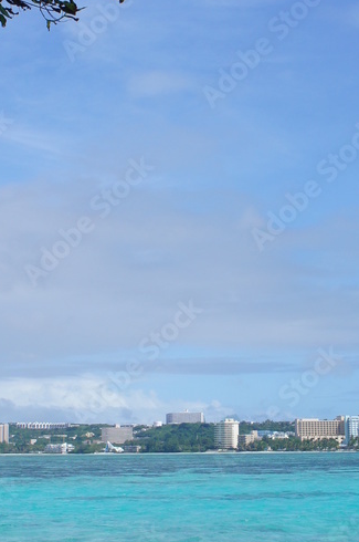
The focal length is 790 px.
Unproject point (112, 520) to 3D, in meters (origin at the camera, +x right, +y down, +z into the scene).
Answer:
(-2.75, 10.14, 33.08)

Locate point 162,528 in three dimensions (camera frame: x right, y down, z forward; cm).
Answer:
(-60, 929, 2938)

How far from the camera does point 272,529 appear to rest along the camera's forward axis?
28.3 metres

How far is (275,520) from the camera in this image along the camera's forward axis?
31881 mm

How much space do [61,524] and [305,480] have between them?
37469 mm

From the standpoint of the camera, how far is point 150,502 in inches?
1678

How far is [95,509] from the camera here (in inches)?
1531

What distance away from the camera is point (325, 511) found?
3664 cm

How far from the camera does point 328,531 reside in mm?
27879

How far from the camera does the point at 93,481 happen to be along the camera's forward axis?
66229mm

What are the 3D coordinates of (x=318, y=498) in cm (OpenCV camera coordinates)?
(783, 1271, 4535)

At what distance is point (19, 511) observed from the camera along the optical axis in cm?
3773

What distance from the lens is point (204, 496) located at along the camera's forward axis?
155 ft
